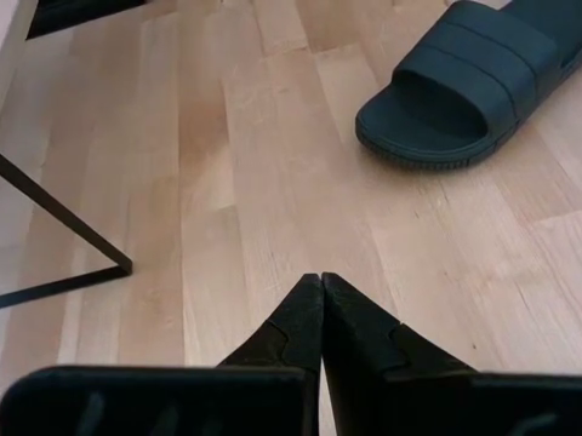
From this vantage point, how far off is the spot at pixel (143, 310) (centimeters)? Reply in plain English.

Measured from the camera, the spot at pixel (143, 310) is 27.7 cm away.

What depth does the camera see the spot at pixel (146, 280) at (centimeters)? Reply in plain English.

From the lens, the spot at pixel (146, 280) is about 28.9 cm away.

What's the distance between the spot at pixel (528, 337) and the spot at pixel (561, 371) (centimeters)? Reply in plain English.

The spot at pixel (561, 371) lies at a distance from the spot at pixel (528, 337) of about 2.2 cm.

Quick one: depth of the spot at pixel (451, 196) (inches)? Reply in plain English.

From the lens, the spot at pixel (451, 196) is about 11.0 in away.

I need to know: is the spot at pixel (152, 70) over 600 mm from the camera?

no

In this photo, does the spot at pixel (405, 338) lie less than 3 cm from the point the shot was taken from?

no

